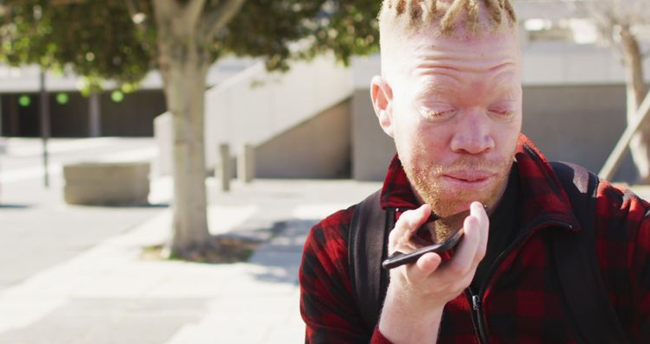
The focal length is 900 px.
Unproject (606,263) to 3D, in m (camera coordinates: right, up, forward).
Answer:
(0.49, -0.16, 1.58)

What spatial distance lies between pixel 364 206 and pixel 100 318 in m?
7.02

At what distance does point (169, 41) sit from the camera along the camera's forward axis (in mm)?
11282

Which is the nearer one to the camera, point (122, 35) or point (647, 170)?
point (122, 35)

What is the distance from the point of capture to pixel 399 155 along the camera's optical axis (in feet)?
5.14

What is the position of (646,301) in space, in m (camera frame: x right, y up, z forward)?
(0.55, -0.22, 1.54)

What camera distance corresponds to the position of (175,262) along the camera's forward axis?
36.5ft

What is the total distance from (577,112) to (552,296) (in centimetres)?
2069

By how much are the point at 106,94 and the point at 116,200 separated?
39.3 metres

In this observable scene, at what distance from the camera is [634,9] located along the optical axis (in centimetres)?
1887

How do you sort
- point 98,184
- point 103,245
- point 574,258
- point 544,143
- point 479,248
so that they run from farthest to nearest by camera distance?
point 544,143 → point 98,184 → point 103,245 → point 574,258 → point 479,248

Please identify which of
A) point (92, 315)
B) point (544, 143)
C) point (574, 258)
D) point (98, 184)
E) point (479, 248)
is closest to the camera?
point (479, 248)

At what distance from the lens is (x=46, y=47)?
522 inches

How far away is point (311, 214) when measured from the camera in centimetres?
1562

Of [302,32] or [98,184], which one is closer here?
[302,32]

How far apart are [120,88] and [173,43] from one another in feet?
15.2

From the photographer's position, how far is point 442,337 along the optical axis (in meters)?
1.61

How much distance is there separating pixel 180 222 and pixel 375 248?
9960mm

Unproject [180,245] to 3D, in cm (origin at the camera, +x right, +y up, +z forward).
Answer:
(-183, -92, 1132)

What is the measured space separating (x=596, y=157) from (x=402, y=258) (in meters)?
21.3

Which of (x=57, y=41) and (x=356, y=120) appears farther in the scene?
(x=356, y=120)

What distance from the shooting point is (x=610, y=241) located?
62.1 inches

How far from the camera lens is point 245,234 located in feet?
43.6
